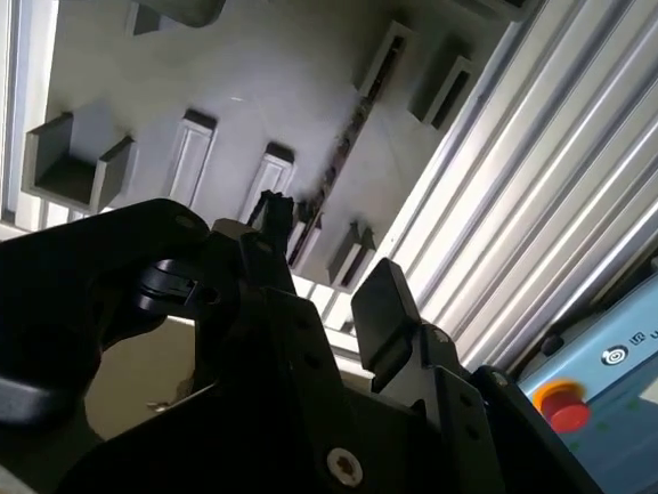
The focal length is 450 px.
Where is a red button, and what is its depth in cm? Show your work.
Location: (566, 411)
Endpoints: (553, 394), (579, 429)
Apparent size = sqrt((579 - 553)^2 + (429 - 394)^2) = 44 px
Real size ≈ 2.9 cm
Depth = focal length * real size / apparent size = 450 * 2.9 / 44 = 29.7 cm
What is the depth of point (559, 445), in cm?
9.4
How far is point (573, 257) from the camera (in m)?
0.305
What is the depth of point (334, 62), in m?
0.231
